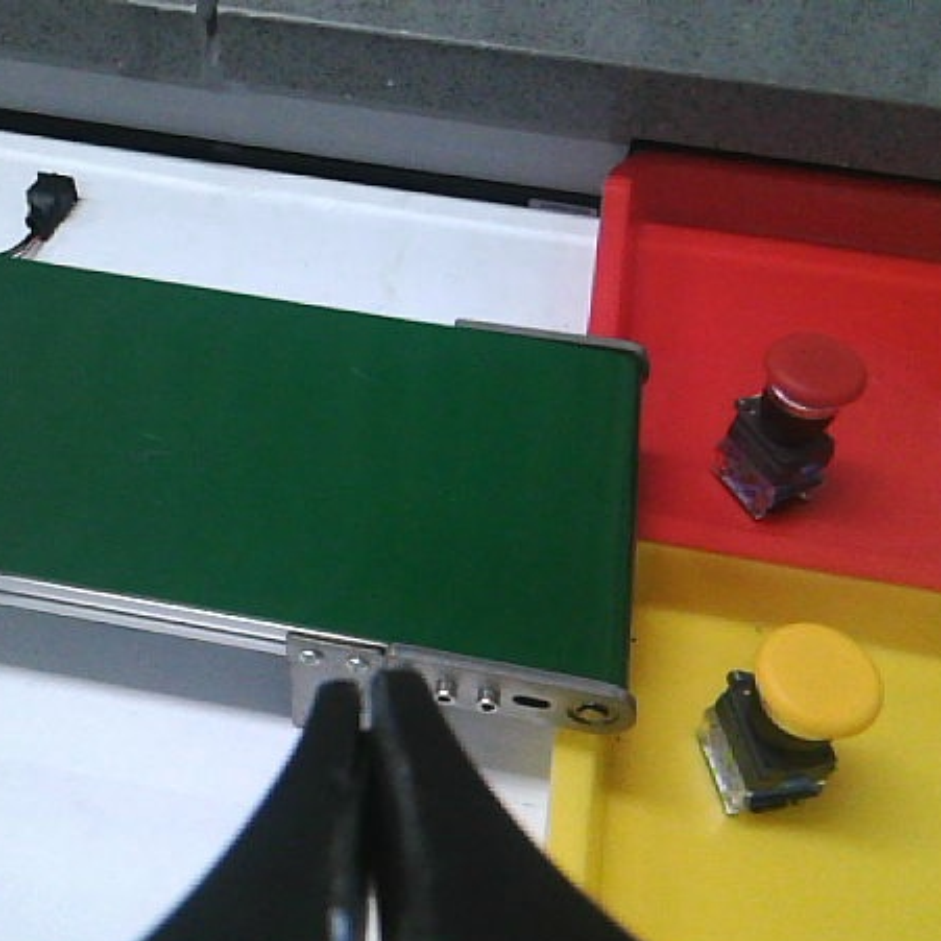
Prompt: Say how far the tool tip is from the yellow tray @ (894, 885).
Response: 313 millimeters

Prompt: Robot, is the yellow button @ (818, 683) under 600 millimeters from your finger tips? True or false?
Response: True

Prompt: Hey, is the red button @ (814, 370) within 200 millimeters of your fingertips right now? True or false?
Response: False

